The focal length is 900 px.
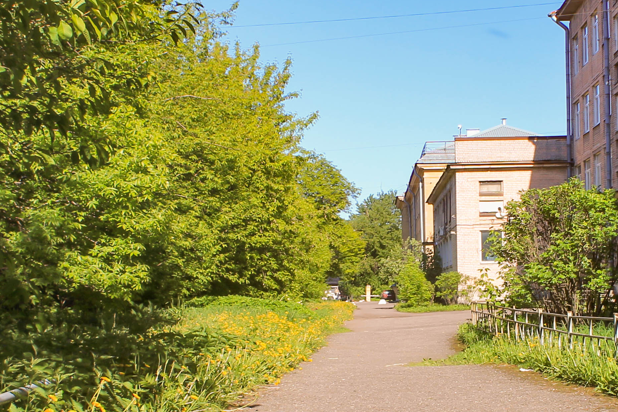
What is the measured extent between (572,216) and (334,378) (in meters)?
4.85

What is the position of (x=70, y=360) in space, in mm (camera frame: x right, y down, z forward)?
(-1685, 1109, 6500)

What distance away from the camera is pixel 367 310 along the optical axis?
58.9 m

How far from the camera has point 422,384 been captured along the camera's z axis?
11.5m

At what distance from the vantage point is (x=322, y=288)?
124 feet

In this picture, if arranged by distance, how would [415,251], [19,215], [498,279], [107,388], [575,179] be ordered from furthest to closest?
[415,251]
[498,279]
[575,179]
[19,215]
[107,388]

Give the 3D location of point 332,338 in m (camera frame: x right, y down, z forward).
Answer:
(0.66, 3.65, 24.41)

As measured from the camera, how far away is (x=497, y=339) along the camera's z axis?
54.2 feet

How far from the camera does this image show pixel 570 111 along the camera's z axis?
39323 millimetres

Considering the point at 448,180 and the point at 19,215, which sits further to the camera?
the point at 448,180

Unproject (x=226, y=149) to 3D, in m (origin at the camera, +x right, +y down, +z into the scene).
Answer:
(-2.09, -1.40, 23.87)

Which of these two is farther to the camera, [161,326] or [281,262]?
[281,262]

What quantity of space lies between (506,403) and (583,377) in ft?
5.90

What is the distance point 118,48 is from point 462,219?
43.8m

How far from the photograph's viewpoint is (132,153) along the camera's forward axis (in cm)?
1264

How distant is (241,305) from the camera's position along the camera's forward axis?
2542 centimetres

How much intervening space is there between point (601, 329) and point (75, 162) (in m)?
8.61

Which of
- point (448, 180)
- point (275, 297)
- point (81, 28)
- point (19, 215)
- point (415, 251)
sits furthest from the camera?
point (415, 251)

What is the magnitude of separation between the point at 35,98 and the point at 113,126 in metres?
7.65

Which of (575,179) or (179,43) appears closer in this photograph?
(179,43)

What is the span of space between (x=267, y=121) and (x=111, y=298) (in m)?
15.5

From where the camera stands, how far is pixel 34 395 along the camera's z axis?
5225 millimetres

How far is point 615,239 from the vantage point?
48.1ft
